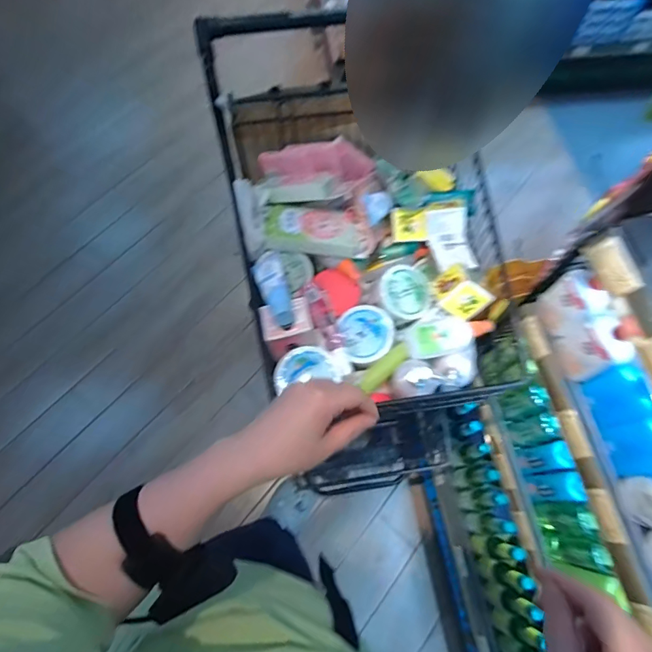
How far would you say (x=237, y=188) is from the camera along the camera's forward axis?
2.313ft

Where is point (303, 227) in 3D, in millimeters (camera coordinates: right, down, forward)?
(-39, -169, 716)

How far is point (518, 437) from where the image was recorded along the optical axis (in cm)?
85.8

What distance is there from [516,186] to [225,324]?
1.47 meters

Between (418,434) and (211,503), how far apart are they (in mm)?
1074

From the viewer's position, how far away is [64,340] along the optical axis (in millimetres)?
1637

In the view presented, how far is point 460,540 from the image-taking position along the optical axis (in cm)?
116.6

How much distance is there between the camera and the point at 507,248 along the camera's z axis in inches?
80.35

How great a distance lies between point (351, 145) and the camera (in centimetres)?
80.2

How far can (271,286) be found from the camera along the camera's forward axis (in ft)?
2.12

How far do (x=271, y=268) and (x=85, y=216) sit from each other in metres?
1.57

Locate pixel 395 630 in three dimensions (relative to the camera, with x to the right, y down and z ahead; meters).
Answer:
(0.206, 0.904, 1.309)

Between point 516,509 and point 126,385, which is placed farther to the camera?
point 126,385

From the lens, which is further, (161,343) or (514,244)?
(514,244)

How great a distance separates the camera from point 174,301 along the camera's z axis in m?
1.68

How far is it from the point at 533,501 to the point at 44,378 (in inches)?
63.78

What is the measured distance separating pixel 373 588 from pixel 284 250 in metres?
1.16

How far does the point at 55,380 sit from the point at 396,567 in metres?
1.36

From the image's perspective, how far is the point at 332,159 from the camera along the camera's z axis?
0.80 metres

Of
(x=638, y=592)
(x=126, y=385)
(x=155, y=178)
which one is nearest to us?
(x=638, y=592)

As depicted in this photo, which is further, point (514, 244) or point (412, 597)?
point (514, 244)

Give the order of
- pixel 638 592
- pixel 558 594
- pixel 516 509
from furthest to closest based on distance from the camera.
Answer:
pixel 516 509, pixel 638 592, pixel 558 594

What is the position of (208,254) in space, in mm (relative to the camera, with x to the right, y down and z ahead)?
(-484, -300, 1727)
